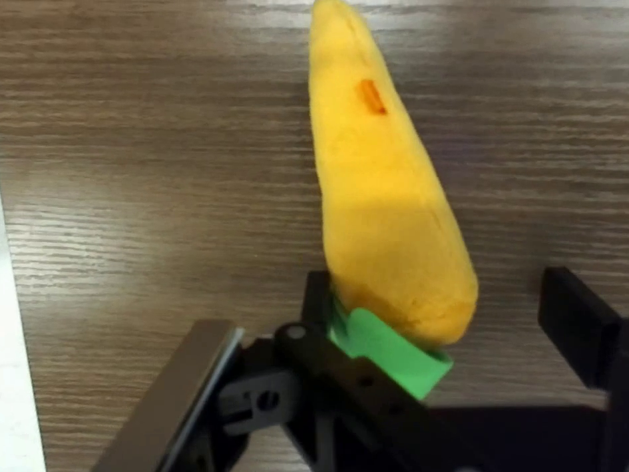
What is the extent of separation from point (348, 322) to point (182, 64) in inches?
4.30

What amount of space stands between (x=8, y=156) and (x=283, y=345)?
0.511ft

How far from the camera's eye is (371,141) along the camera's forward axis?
0.142 meters

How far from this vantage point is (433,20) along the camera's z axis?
157 mm

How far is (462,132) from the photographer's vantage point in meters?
0.165

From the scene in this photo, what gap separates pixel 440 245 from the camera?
14.1cm

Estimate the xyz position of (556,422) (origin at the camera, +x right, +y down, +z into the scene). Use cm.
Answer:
(4.5, 3.4, 8.7)

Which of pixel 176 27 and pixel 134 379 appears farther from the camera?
pixel 134 379

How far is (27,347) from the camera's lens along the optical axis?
0.226 metres

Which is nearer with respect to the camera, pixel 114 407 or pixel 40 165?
pixel 40 165

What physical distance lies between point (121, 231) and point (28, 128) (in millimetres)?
52

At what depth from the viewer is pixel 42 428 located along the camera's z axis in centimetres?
23.6

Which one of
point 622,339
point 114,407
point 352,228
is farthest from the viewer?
point 114,407

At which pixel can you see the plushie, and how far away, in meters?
(390, 183), 0.142 meters

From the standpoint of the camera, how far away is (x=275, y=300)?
0.198 metres

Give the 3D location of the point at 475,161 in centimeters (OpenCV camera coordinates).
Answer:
(5.6, -2.6, 16.7)

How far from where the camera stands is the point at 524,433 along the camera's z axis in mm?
84

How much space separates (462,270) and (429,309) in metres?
0.015
